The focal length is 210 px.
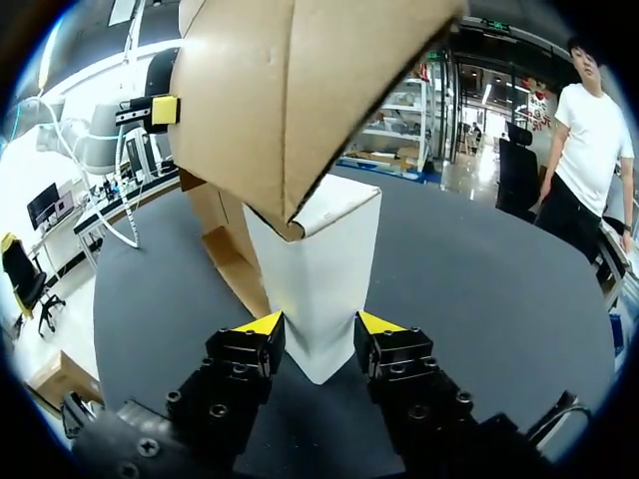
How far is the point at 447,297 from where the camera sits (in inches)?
7.39

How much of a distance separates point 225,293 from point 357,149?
310.7cm

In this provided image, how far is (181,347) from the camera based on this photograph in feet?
0.487

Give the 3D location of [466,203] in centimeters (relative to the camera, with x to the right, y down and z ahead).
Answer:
(32.4, -8.2, 38.3)

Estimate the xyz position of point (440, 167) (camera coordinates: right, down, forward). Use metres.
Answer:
(1.448, -0.880, 2.152)

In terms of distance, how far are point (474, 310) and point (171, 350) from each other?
30.6 centimetres

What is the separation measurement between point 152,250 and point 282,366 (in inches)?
12.45

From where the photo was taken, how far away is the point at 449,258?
23.9 centimetres

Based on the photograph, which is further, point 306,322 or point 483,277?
point 483,277

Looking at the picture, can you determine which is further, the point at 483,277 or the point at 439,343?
the point at 483,277

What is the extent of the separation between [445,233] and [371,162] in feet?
7.880

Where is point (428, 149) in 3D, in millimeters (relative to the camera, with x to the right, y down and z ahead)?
(1302, -1098, 2147)

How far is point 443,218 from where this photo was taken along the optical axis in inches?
12.98

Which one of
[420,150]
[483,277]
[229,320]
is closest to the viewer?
[229,320]

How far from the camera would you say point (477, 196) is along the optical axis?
224.9 centimetres

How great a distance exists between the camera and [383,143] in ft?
8.655

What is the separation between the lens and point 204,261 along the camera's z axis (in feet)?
0.855

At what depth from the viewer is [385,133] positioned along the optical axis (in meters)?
2.276

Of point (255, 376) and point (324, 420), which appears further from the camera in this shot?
point (324, 420)

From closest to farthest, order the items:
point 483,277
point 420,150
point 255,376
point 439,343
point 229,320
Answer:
point 255,376
point 439,343
point 229,320
point 483,277
point 420,150

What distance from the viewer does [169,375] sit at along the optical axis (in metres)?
0.121

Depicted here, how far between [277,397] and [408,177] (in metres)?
2.353

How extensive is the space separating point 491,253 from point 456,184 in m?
3.077
